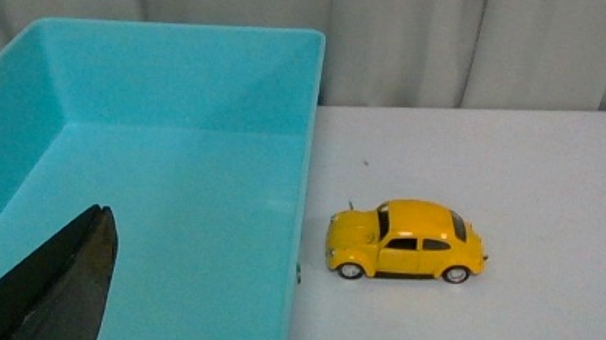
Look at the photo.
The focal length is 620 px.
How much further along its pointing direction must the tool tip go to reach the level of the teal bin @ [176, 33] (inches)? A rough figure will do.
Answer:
~15in.
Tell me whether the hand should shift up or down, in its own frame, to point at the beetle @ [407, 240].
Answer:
Down.
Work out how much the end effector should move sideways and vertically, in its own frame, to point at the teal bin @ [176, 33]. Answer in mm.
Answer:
Left 107mm, down 148mm.
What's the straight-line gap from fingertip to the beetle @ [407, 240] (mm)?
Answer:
~313mm.
